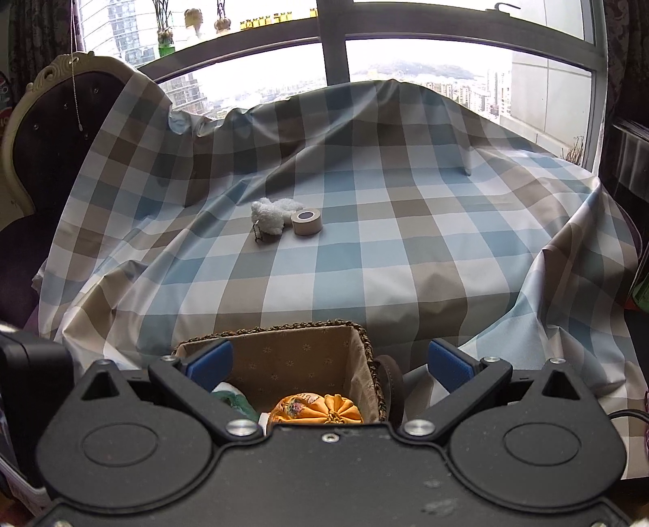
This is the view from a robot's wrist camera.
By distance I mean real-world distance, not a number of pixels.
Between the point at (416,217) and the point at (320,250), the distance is 171 mm.
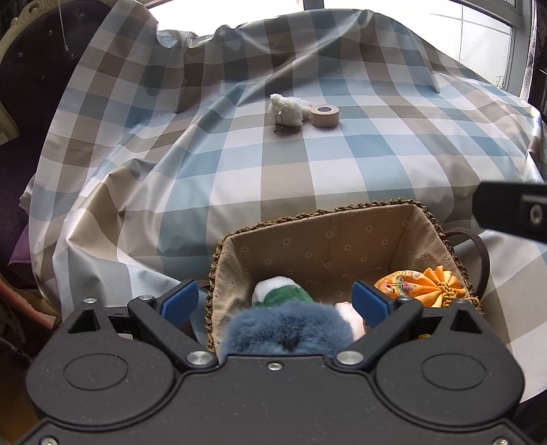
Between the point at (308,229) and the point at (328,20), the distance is 597 mm.
